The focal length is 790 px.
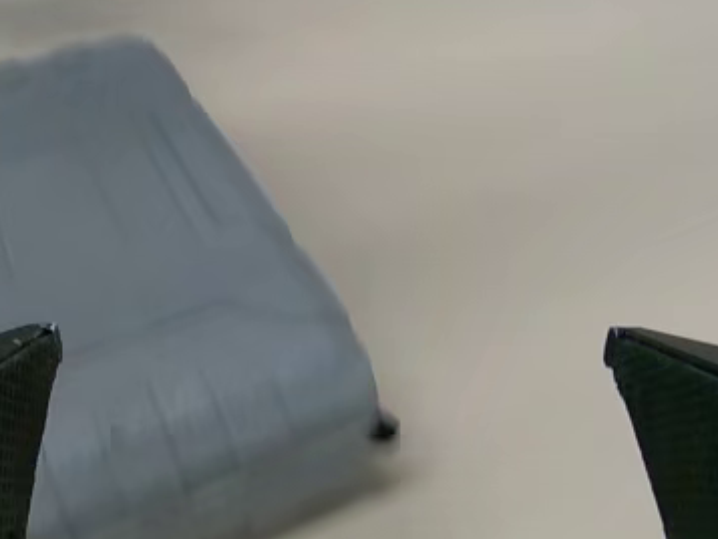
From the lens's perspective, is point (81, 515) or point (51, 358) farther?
point (81, 515)

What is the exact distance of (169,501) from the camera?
6.88 inches

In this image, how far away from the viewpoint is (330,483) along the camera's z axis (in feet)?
0.619

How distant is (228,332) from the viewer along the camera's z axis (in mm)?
187

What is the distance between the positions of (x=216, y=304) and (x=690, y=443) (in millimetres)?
127

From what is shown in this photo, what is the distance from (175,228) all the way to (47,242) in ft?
0.119

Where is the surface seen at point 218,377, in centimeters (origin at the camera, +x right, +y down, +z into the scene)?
(-3.2, 2.5, 18.0)

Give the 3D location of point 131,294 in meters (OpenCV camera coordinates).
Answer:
(-0.058, 0.006, 0.196)

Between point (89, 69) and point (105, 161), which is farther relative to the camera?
point (89, 69)

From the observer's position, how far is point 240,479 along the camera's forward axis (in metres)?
0.179

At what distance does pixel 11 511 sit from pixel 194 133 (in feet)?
0.601

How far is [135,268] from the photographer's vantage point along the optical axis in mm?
203

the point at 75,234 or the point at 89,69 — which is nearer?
the point at 75,234

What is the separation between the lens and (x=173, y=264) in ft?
0.668

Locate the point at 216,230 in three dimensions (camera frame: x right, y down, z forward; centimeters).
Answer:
(-3.9, -1.1, 21.3)

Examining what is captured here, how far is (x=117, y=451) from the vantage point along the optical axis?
16.9 cm

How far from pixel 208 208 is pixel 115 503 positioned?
0.284ft

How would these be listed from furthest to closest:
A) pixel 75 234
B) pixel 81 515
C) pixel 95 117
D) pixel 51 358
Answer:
1. pixel 95 117
2. pixel 75 234
3. pixel 81 515
4. pixel 51 358

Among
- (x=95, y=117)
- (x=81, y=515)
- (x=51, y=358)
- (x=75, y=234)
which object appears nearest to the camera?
(x=51, y=358)

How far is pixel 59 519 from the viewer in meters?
0.166

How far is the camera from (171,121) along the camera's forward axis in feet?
0.835

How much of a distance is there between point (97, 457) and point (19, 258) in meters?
0.070
